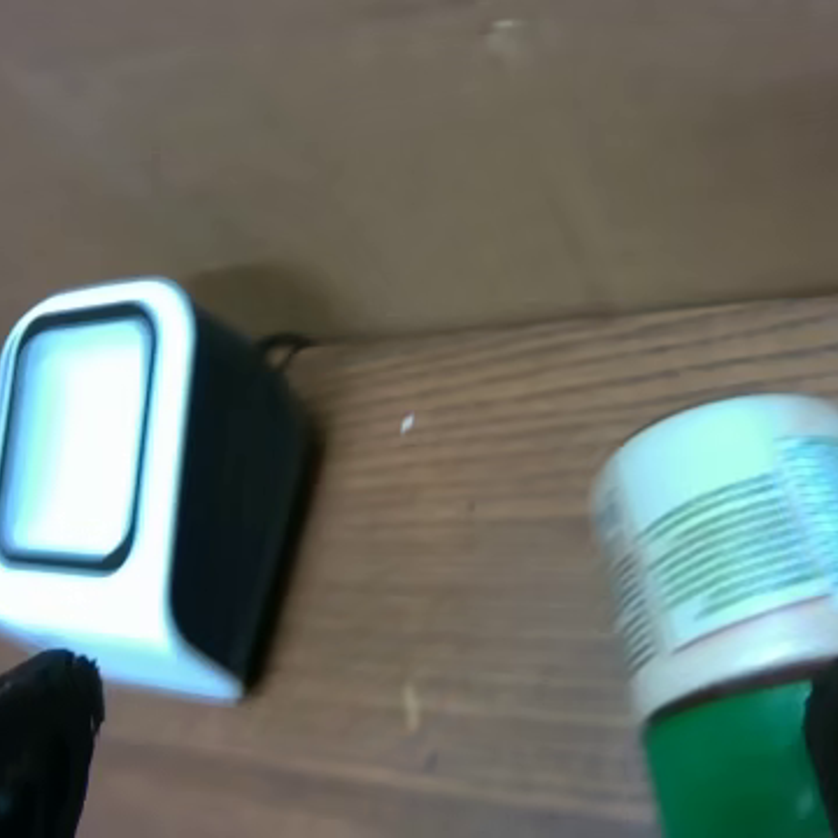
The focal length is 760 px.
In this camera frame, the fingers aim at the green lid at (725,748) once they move down.
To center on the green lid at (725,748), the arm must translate right.
